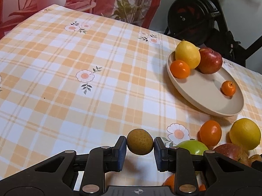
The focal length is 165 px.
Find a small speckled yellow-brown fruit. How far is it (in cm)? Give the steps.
Position in the image: (140, 141)
Endpoints: (140, 128), (140, 155)
Size in pixels = 155 - 128 = 27 px
Physical size: about 2.6 cm
Depth = focal length * physical size / size in pixels = 165 * 2.6 / 27 = 15.9 cm
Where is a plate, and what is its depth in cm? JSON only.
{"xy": [204, 90], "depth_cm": 32.6}
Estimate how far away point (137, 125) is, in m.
0.23
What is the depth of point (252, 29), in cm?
107.2
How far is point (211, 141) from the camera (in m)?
0.22
